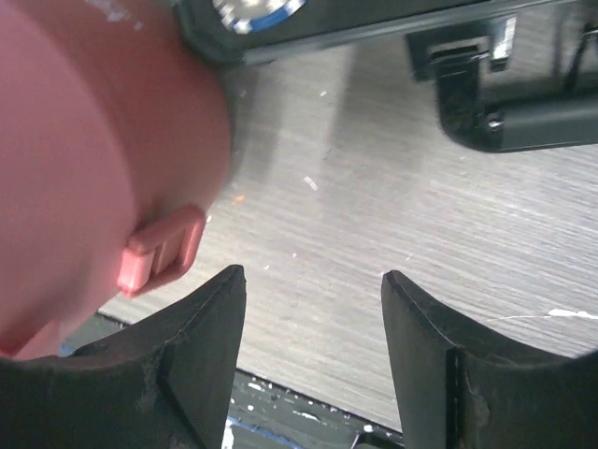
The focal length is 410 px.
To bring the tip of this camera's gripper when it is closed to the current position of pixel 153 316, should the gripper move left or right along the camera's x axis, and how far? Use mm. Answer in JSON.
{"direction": "left", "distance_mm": 40}

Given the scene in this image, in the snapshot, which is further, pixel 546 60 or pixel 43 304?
pixel 546 60

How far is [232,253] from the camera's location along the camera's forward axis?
0.277 meters

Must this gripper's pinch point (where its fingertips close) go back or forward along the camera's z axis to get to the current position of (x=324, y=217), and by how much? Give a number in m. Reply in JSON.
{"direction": "forward", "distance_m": 0.093}

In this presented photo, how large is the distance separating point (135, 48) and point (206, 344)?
116 millimetres

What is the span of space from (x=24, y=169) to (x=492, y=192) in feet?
0.654

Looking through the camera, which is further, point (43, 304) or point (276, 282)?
point (276, 282)

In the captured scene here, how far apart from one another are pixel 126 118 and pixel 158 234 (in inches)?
1.72

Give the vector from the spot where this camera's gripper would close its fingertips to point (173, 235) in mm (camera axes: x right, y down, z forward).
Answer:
(-56, -16, 17)

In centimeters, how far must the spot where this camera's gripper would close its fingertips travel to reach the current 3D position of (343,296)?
12.1

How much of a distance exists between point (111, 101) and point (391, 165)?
0.136m

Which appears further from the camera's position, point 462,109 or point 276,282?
point 276,282

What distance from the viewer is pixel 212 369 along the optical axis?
0.105 m

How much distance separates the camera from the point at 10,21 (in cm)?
11.9

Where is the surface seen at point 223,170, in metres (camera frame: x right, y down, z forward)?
(-0.042, -0.030, 0.229)

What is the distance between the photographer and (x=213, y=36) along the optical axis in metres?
0.163

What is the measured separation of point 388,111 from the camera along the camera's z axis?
204 mm

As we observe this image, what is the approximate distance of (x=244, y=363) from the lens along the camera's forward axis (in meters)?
0.324

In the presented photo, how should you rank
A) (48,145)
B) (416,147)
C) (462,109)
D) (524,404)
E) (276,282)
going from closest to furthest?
1. (524,404)
2. (48,145)
3. (462,109)
4. (416,147)
5. (276,282)

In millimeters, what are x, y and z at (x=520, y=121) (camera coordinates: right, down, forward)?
(93, -43, 165)

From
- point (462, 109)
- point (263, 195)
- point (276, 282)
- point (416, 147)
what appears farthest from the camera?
point (276, 282)

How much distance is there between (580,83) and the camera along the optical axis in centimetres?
16.3

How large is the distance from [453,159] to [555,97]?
0.054 meters

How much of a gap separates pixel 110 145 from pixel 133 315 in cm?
23.6

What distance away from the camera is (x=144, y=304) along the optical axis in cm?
33.0

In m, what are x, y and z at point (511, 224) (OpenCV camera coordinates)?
(0.114, 0.000, 0.209)

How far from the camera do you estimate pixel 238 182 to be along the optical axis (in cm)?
25.0
